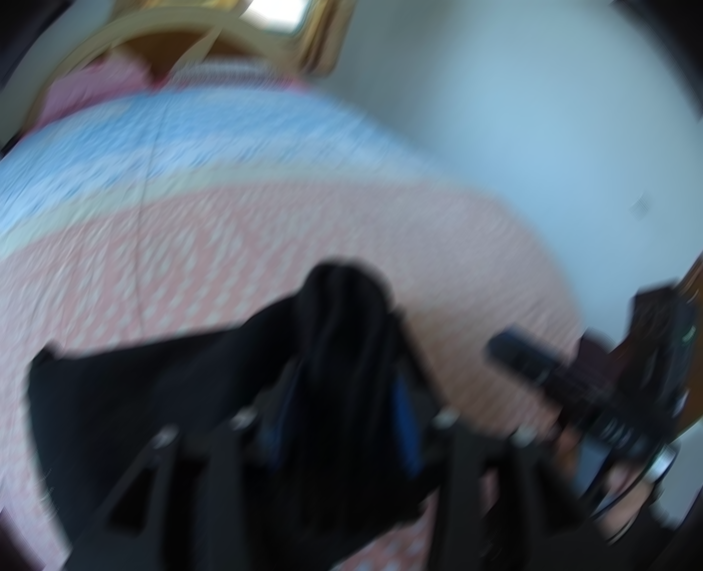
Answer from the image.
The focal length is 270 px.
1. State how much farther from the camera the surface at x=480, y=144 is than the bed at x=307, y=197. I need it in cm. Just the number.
82.0
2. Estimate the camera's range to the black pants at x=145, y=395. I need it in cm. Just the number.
10.6
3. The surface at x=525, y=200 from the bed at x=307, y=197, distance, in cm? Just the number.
125.4
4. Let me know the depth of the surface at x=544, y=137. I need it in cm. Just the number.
85.3
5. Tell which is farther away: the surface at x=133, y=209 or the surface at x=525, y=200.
surface at x=525, y=200
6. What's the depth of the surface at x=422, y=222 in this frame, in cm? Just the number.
38.8
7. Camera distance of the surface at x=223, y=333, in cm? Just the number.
13.9
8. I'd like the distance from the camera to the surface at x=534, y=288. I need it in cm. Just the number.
38.7
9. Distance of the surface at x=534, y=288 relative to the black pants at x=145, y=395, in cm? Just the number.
52.5
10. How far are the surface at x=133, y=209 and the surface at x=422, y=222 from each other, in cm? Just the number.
40.6
